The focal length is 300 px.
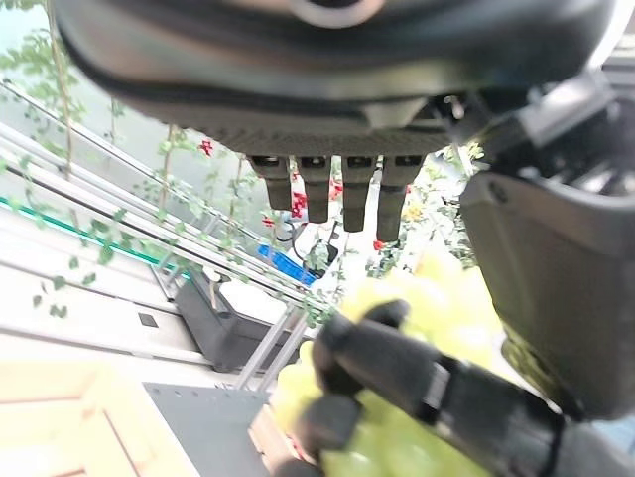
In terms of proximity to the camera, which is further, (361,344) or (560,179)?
(361,344)

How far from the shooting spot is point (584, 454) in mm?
84

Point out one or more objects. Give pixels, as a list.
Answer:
- green grapes (396, 416)

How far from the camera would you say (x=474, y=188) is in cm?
7.0

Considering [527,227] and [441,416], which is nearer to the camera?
[527,227]

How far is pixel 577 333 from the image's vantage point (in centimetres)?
7.2

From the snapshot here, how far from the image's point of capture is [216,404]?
68.4cm

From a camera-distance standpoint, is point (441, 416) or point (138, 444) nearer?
point (441, 416)

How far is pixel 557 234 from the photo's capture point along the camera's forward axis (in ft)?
0.204

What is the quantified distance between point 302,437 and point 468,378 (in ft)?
0.226

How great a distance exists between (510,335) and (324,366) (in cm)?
6.5

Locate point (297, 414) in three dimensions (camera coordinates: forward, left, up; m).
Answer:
(0.129, 0.016, -0.072)

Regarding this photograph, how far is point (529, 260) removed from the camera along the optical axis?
7.1cm

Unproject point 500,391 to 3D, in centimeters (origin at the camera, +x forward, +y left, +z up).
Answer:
(8.6, -4.7, -4.1)

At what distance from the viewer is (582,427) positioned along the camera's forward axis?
0.279ft

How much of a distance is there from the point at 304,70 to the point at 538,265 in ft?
0.212

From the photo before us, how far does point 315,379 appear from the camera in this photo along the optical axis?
12.2 cm
